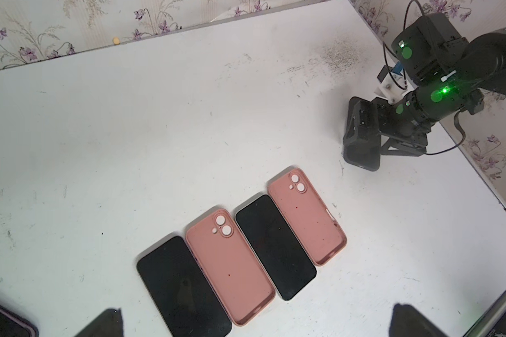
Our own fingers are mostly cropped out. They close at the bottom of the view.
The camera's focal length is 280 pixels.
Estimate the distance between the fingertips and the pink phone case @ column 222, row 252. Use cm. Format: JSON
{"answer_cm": 33.7}

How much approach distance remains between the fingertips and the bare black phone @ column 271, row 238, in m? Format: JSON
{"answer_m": 0.281}

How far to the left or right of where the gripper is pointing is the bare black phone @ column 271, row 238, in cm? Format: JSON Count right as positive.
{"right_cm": 1.9}

